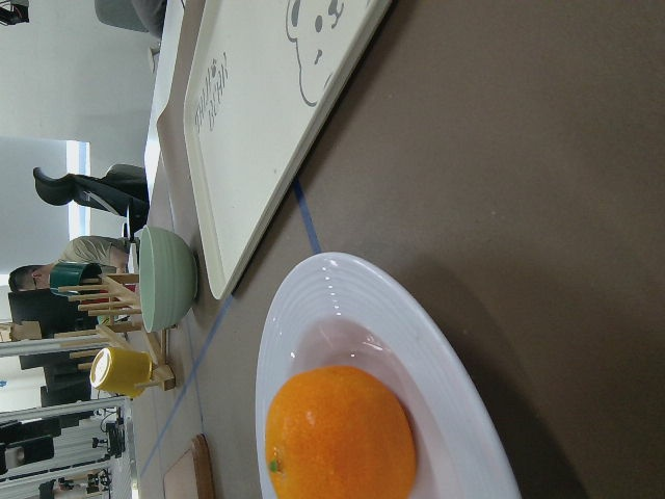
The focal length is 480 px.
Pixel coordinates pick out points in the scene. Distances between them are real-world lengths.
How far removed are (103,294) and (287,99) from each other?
0.668 metres

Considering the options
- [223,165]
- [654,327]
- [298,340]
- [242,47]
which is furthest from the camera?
[223,165]

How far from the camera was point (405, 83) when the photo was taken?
0.225 meters

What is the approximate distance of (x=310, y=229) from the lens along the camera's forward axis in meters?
0.318

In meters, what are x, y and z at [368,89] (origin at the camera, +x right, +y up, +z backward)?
(0.019, 0.083, -0.253)

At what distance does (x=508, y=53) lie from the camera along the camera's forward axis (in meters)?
0.172

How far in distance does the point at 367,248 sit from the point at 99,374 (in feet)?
2.141

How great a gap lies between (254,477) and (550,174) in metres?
0.384

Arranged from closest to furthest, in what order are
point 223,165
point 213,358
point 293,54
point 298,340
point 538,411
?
point 538,411
point 298,340
point 293,54
point 223,165
point 213,358

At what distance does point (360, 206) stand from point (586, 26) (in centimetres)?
14.1

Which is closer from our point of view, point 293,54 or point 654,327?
point 654,327

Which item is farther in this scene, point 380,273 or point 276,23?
point 276,23

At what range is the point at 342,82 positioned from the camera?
0.852ft

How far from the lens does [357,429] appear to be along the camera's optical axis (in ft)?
0.641

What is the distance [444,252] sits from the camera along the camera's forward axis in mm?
204

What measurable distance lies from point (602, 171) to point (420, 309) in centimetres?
7.0

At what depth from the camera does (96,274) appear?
0.942 metres

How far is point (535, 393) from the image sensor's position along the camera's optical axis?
16.5cm

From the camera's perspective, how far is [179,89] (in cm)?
66.9

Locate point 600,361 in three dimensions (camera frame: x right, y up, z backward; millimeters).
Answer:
(81, -34, -145)

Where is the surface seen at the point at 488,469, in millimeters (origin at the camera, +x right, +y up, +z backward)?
(44, -63, -136)

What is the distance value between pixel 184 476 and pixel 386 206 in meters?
0.547

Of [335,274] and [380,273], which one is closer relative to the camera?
[380,273]
